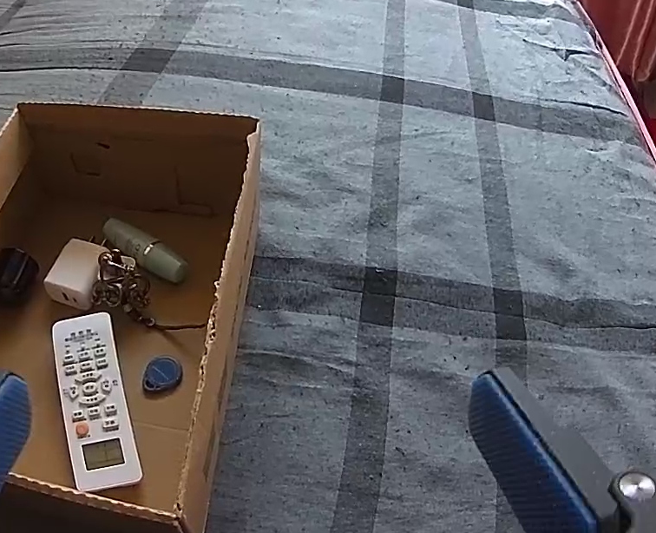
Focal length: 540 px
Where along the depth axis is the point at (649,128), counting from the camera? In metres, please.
Roughly 1.291 metres
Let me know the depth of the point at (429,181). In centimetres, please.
Roughly 53.5 centimetres
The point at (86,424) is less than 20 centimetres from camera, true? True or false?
False
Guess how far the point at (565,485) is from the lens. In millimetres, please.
Roughly 82 millimetres
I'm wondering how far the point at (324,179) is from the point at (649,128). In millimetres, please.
Roughly 1243 millimetres
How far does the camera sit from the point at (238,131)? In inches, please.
Roughly 15.8 inches
